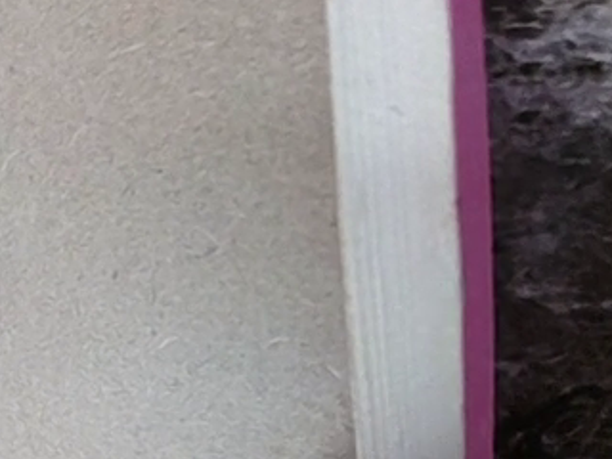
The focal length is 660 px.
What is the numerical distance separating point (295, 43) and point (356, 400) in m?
0.048

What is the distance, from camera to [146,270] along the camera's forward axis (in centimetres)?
10.4

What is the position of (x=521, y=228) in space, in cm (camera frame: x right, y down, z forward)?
(2.9, 0.0, 8.5)

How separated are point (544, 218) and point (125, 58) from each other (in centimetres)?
6.7

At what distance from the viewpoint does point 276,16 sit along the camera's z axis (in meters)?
0.088

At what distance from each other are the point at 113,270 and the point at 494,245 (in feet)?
0.201

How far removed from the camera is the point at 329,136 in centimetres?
8.8

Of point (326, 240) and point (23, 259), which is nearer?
point (326, 240)

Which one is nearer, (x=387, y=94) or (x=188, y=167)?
(x=387, y=94)

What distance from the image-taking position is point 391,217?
7.5 centimetres

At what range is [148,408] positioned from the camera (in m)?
0.110

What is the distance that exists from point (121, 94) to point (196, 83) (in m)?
0.014

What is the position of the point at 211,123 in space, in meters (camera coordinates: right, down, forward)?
(-0.014, -0.015, 0.094)

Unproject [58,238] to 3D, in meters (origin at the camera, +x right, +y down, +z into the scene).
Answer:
(-0.044, 0.002, 0.111)

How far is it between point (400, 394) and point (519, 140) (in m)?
0.037

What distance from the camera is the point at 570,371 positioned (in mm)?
85

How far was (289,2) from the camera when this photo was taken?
8.7cm

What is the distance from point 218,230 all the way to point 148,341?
25 millimetres

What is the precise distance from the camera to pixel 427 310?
75 millimetres

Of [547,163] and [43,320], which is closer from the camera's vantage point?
[547,163]

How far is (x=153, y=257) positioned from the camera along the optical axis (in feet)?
0.337
